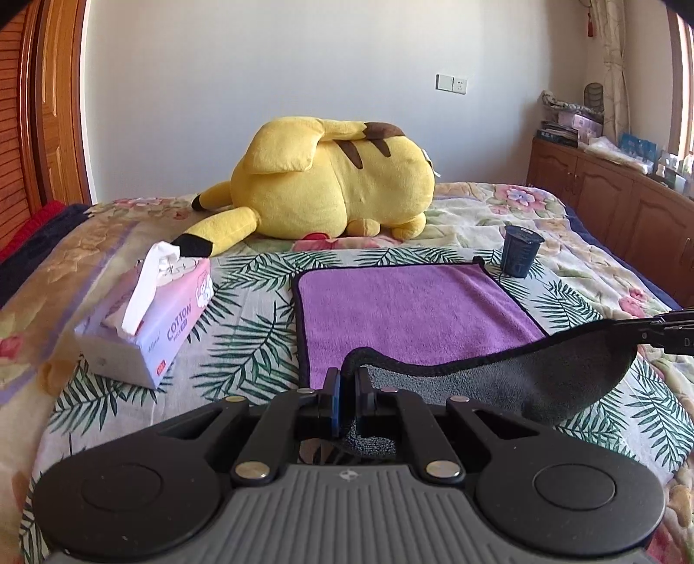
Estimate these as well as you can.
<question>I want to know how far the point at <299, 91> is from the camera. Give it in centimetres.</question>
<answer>124.8cm</answer>
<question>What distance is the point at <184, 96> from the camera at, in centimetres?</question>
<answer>114.3cm</answer>
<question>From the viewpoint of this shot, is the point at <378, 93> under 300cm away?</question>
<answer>yes</answer>
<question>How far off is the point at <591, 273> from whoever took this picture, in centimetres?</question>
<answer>53.6cm</answer>
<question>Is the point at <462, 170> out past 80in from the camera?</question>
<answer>no</answer>
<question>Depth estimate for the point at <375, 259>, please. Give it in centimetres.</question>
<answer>46.8cm</answer>
